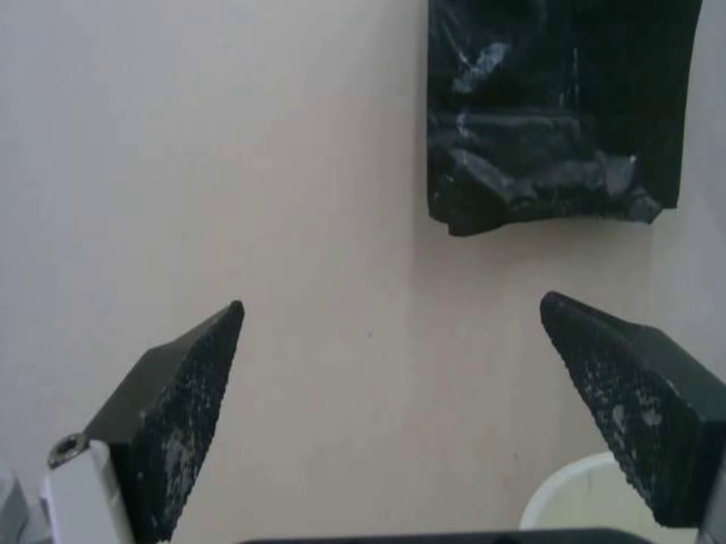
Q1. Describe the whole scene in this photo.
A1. A gripper with two dark, worn fingers points at a plain pale surface. A shiny, very dark plastic item lies near the top, cut off by the edge of the photo. Part of a pale rounded object shows at the bottom right, behind the right finger.

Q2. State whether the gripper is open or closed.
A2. The gripper is open.

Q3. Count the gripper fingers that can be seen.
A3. Two fingers

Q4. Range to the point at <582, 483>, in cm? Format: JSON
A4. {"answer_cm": 32.4}

